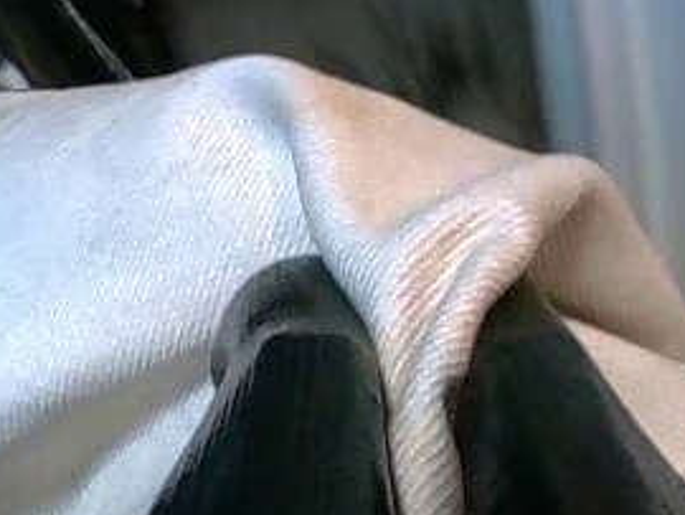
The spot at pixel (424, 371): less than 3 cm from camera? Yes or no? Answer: No
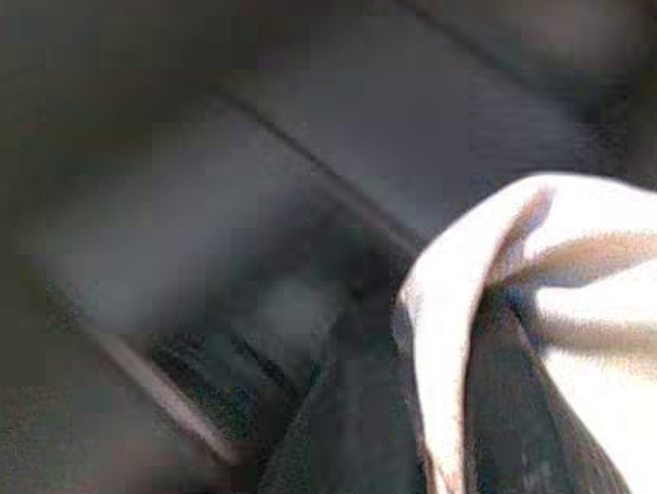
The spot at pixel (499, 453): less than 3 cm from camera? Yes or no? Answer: No
